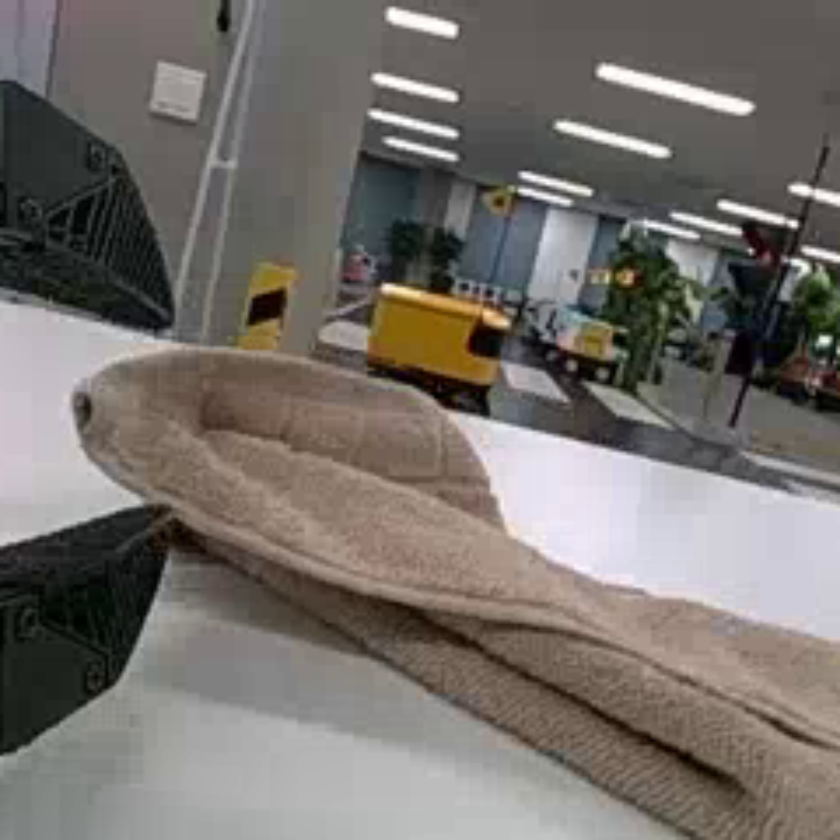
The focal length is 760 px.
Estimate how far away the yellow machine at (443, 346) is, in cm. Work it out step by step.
Real size ≈ 69.3 cm
Opposite edges: (373, 330), (500, 359)
Size in the image = √((500 - 373)² + (359 - 330)²) = 130 px
Distance = focal length · real size / size in the image = 760 · 69.3 / 130 = 405.1 cm
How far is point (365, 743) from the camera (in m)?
0.199
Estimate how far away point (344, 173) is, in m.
2.521
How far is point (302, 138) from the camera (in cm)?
194.0
